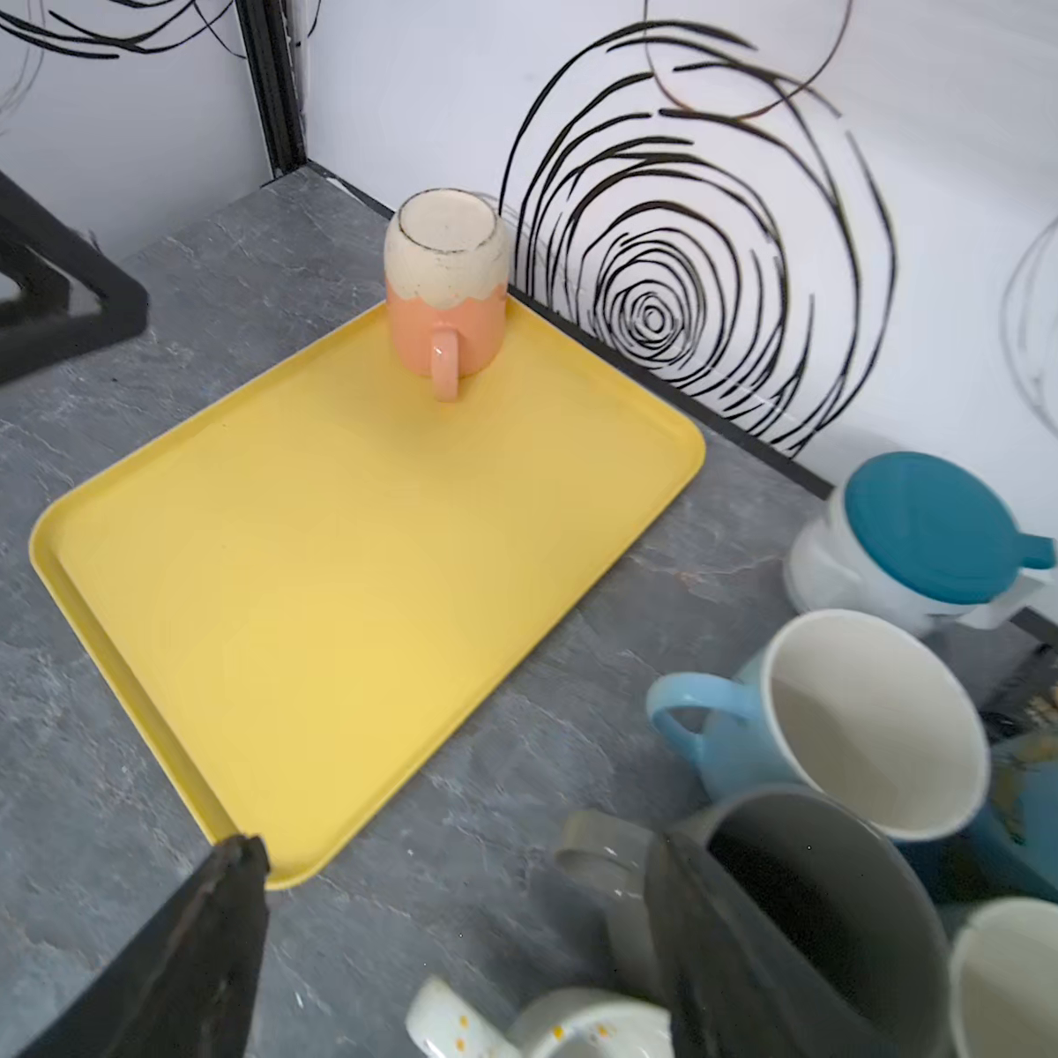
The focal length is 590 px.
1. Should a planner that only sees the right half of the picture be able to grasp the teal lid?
yes
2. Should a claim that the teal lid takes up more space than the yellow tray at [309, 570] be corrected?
yes
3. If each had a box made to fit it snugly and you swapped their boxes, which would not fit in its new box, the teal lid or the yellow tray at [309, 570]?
the yellow tray
